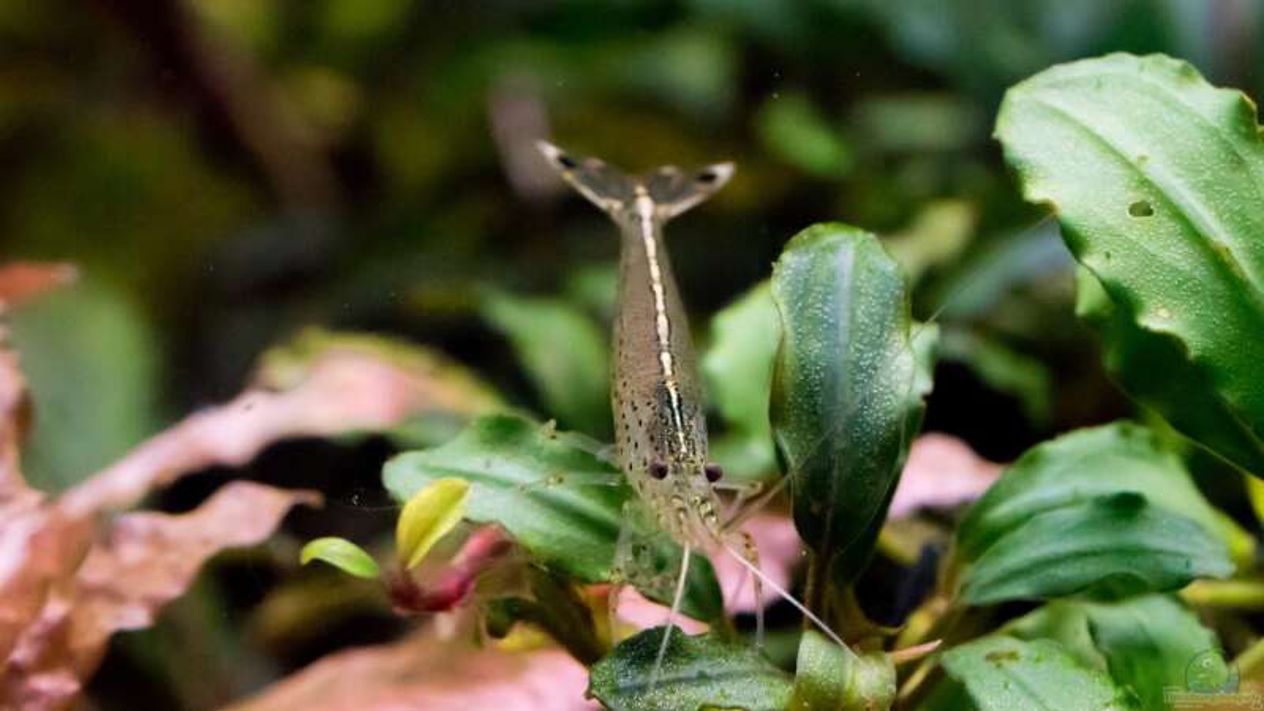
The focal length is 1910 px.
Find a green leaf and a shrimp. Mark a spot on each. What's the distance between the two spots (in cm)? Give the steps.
Green leaf: pixel (844, 389), depth: about 12.2 cm
Shrimp: pixel (662, 375), depth: about 13.1 cm
Offset across the image: about 1.2 cm
Depth offset = 13.1 - 12.2 = 0.9 cm
Total distance = sqrt(offset across the image^2 + depth offset^2) = sqrt(1.2^2 + 0.9^2) = 1.5 cm
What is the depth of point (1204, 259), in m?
0.12
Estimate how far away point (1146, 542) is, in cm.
12.7
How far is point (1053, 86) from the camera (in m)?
0.13
